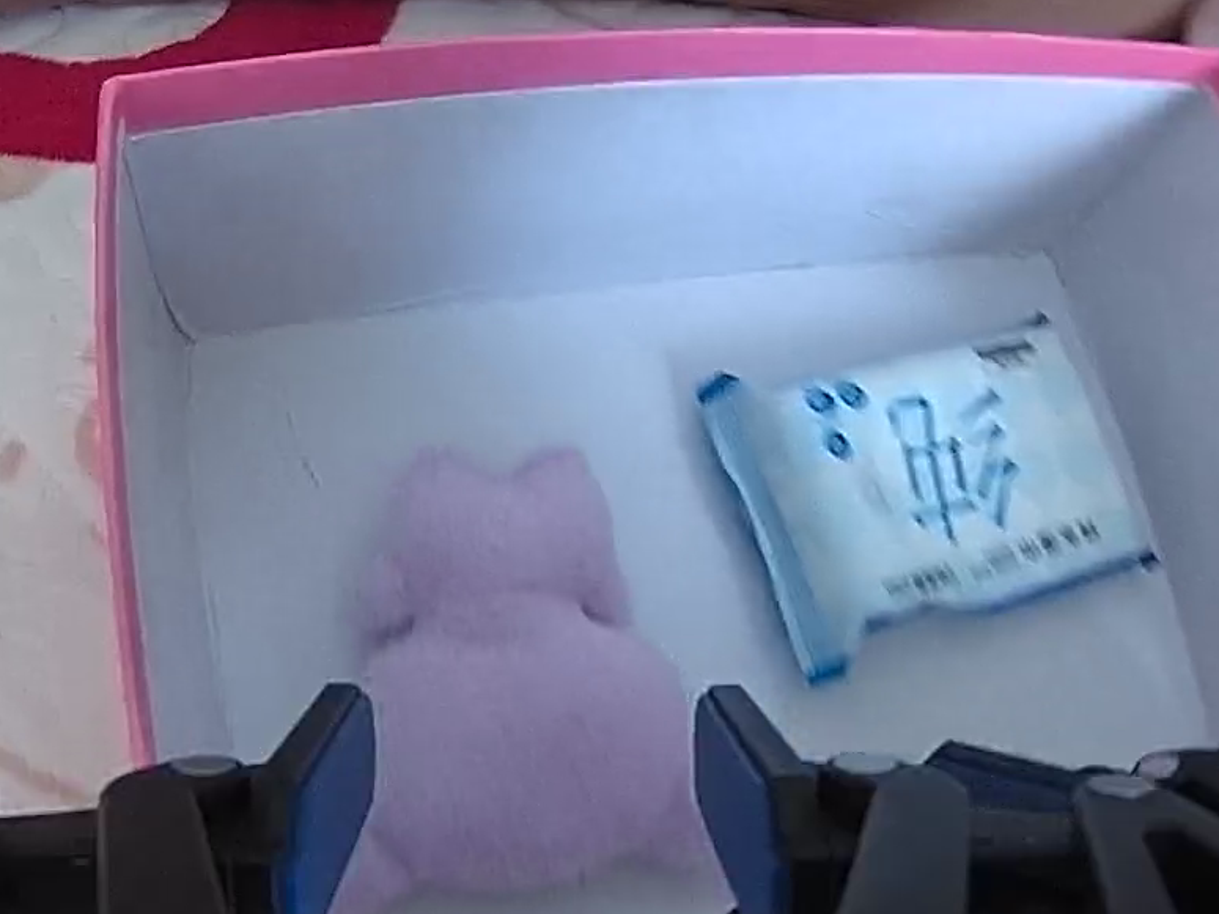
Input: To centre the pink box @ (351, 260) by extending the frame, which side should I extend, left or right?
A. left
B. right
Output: A
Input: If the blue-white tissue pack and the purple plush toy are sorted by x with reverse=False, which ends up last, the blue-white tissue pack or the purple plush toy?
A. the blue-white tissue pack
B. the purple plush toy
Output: A
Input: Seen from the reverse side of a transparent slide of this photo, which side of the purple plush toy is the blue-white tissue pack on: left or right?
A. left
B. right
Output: A
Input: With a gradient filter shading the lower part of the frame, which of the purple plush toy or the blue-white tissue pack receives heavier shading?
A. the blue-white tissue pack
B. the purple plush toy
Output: B
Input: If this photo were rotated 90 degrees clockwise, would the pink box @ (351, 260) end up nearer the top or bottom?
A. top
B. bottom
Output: A
